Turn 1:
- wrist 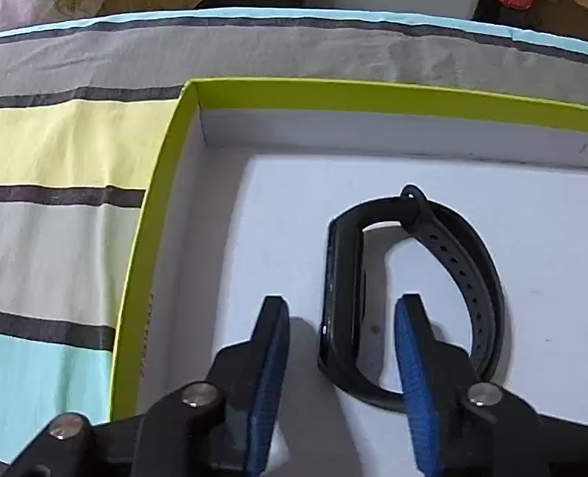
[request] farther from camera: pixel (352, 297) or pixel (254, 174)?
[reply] pixel (254, 174)
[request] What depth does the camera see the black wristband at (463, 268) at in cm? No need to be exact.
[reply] 13
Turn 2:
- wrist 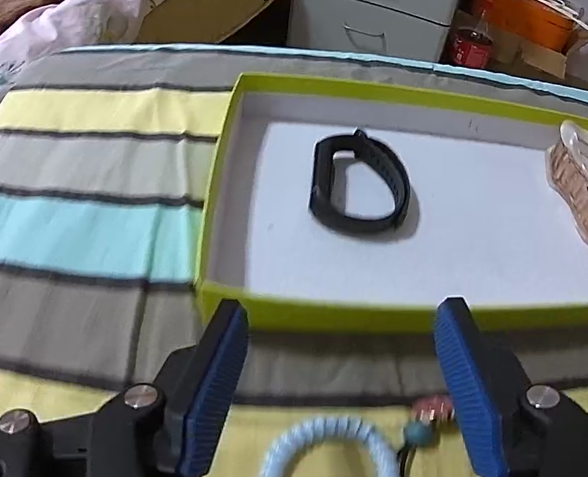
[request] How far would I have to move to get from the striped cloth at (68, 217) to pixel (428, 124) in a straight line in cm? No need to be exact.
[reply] 23
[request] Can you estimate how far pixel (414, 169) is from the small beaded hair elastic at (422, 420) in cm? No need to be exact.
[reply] 16
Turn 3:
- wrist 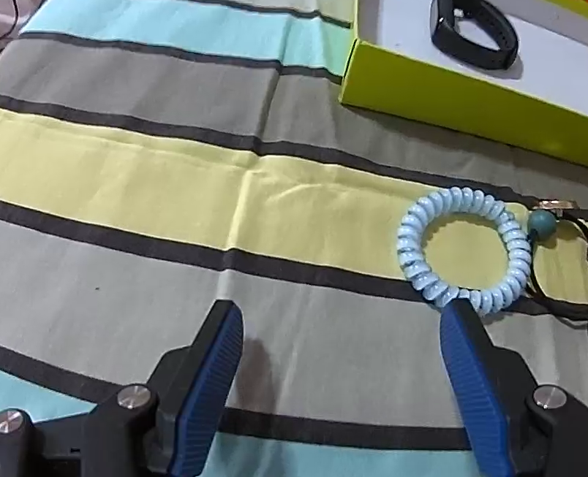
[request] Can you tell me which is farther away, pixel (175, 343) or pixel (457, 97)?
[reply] pixel (457, 97)
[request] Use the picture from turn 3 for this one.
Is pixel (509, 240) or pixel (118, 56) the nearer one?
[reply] pixel (509, 240)
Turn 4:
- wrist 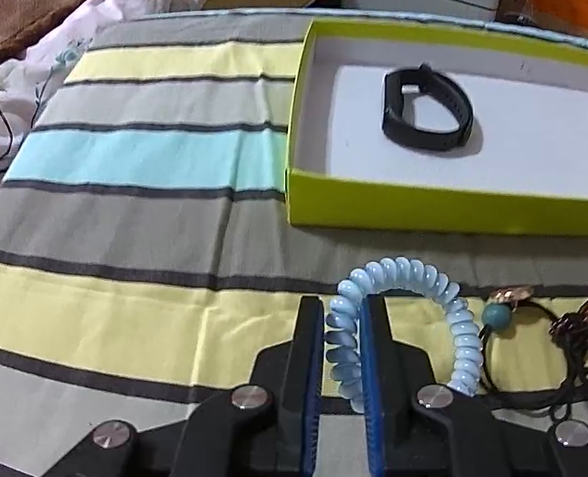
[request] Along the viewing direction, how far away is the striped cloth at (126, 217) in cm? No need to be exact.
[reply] 22
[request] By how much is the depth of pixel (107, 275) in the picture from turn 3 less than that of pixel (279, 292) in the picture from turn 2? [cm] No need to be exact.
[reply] 7
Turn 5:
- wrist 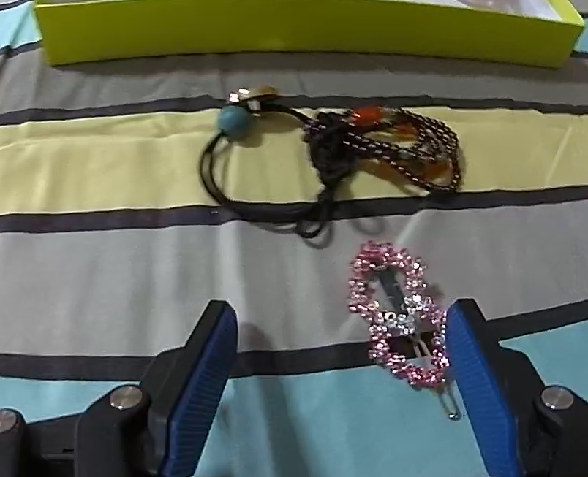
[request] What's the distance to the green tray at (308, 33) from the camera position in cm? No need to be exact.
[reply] 18
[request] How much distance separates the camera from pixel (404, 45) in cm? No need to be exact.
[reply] 20
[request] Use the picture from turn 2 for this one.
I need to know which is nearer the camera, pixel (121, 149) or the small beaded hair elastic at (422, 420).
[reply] small beaded hair elastic at (422, 420)
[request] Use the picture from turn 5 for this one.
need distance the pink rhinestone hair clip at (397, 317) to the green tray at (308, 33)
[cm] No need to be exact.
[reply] 13
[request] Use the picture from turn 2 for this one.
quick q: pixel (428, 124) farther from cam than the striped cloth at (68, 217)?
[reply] Yes.
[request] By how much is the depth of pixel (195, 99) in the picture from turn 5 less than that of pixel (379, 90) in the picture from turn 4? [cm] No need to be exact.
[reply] 10
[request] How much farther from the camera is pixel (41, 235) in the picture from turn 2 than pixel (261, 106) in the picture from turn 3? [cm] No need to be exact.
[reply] 3
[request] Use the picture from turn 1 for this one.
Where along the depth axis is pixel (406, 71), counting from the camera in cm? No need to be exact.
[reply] 19
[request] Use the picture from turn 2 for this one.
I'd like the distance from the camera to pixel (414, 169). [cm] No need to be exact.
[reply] 27
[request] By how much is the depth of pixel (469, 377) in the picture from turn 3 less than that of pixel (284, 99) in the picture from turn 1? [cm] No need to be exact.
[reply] 5
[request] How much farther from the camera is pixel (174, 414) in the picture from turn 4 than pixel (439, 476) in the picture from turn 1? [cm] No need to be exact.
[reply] 9
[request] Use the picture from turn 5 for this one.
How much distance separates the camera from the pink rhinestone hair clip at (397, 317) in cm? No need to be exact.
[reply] 14
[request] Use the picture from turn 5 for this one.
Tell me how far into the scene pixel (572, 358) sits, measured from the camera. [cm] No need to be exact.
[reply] 13
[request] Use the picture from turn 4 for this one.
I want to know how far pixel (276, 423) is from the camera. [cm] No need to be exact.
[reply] 8
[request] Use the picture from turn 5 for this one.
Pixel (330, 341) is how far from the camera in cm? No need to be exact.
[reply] 14
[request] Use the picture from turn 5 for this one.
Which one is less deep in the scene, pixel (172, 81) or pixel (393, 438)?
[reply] pixel (393, 438)
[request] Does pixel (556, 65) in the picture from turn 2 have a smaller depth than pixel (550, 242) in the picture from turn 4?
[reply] No.
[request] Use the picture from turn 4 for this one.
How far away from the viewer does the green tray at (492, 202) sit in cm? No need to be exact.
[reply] 19
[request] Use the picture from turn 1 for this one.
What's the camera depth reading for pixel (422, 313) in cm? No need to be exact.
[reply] 11
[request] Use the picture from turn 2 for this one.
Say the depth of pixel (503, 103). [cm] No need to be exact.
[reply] 27
